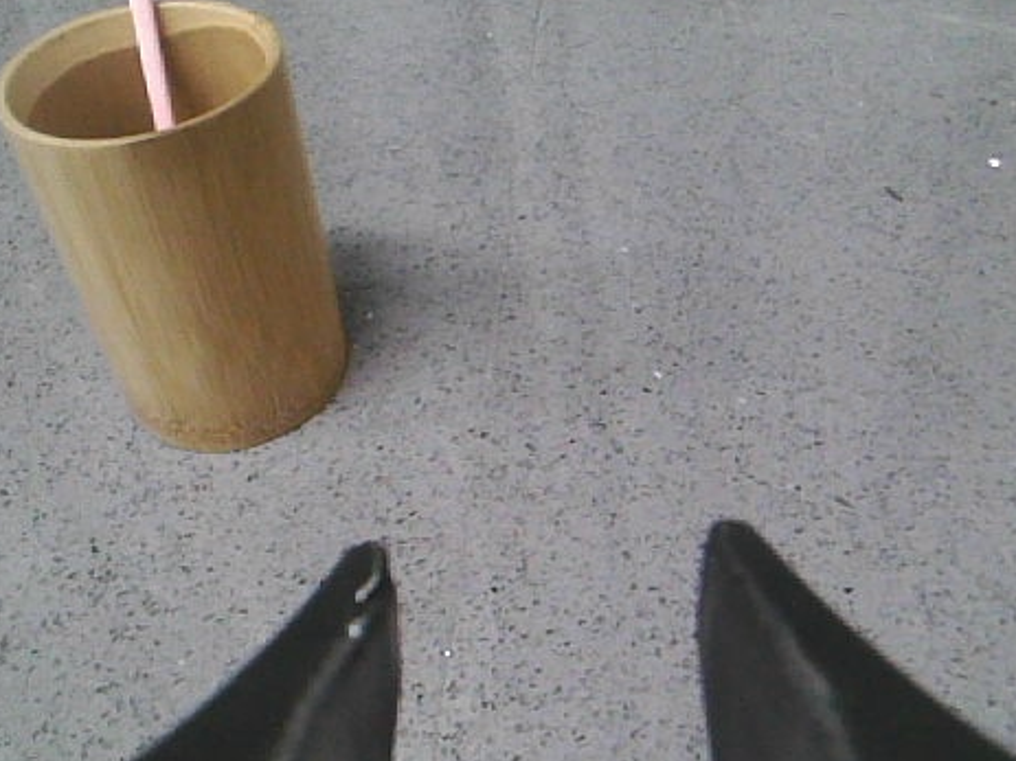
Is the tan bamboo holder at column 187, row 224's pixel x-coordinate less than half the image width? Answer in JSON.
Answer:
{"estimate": "yes"}
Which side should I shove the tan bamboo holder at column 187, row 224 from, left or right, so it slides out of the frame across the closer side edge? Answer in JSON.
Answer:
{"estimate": "right"}
